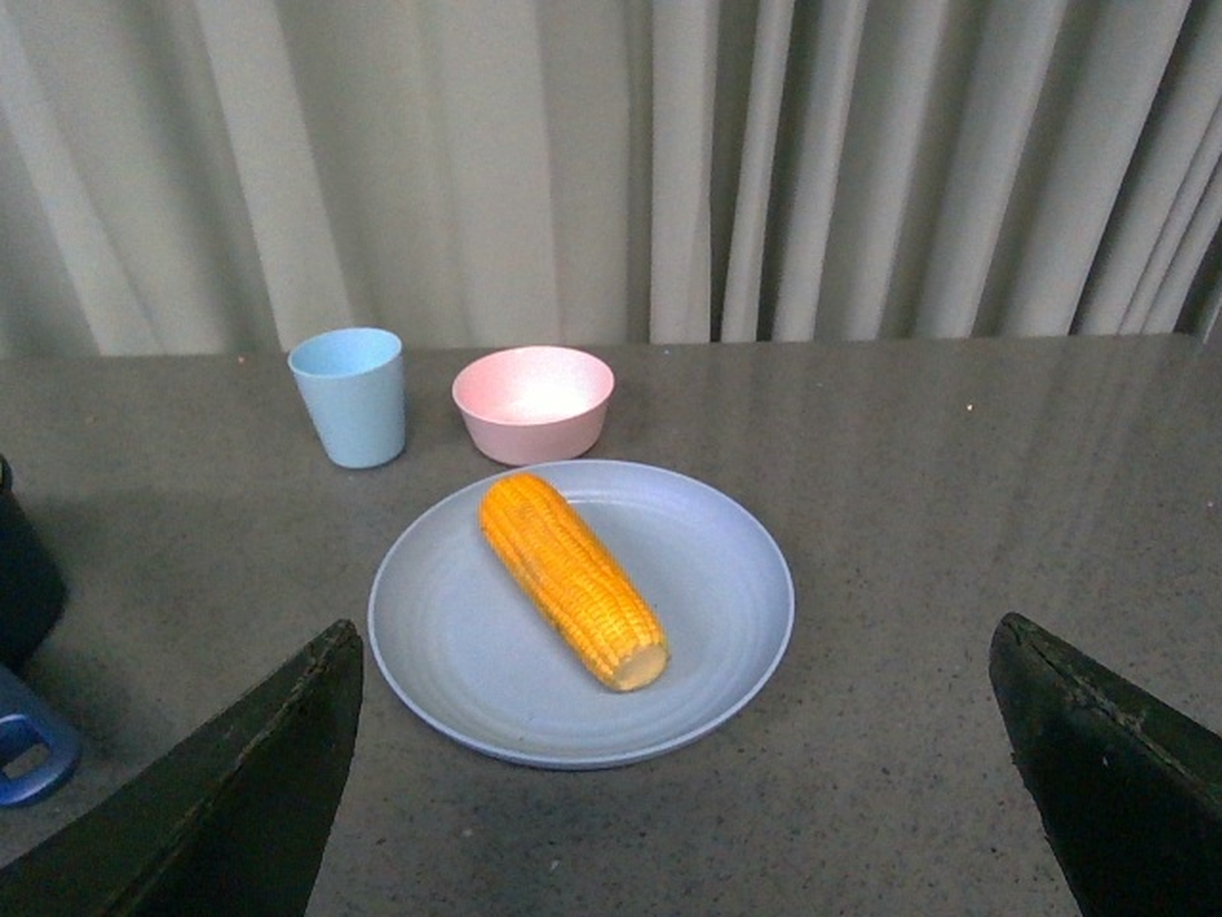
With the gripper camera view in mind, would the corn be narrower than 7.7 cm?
yes
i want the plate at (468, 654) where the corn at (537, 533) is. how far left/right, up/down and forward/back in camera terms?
3.4 cm to the right, 6.1 cm up, 1.5 cm forward
